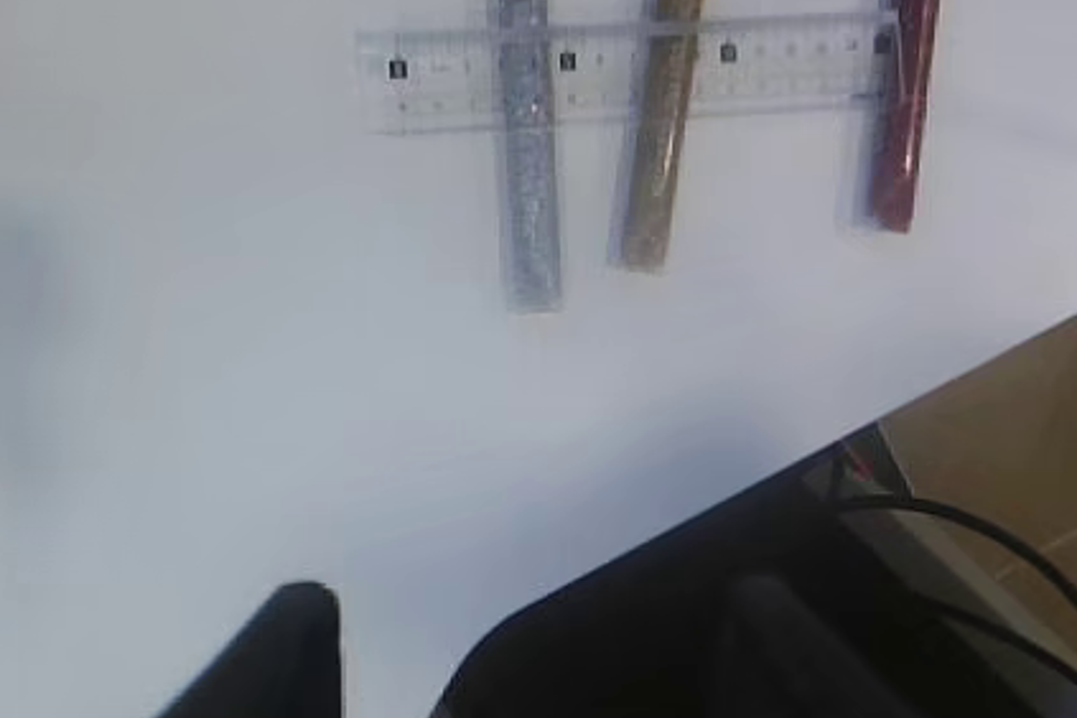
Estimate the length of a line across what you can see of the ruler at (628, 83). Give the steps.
Physical size ~ 2.8 cm
Opposite edges: (626, 24), (630, 118)
Size in the image = sqrt((630 - 626)**2 + (118 - 24)**2) = 94 px
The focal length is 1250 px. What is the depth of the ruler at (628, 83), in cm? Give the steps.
Distance from the camera = focal length * physical size / size in the image = 1250 * 2.8 / 94 = 37.2 cm
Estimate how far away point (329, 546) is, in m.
0.367
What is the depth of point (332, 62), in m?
0.364
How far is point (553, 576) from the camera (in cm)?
38.1
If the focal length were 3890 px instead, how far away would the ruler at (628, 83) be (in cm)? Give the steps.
Distance from the camera = focal length * physical size / size in the image = 3890 * 2.8 / 94 = 115.9 cm
